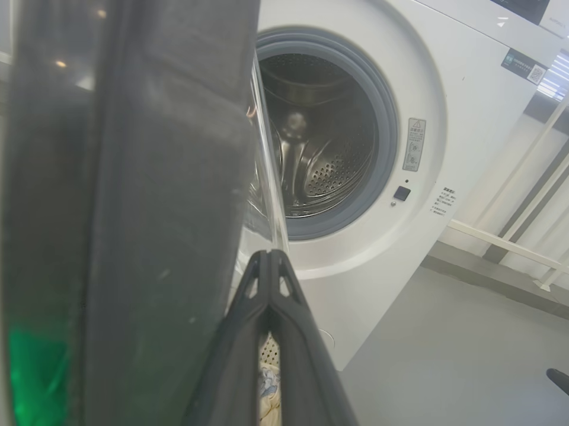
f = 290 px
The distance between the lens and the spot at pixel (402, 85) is 41.6 centimetres.
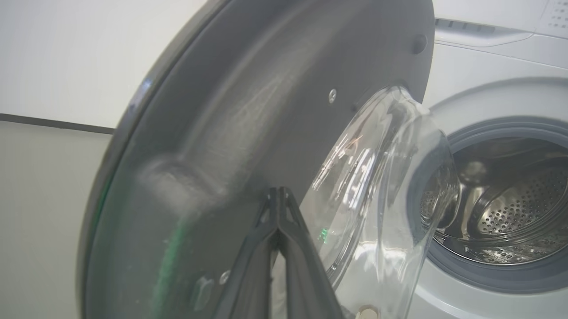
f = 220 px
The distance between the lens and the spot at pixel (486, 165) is 37.7 centimetres.
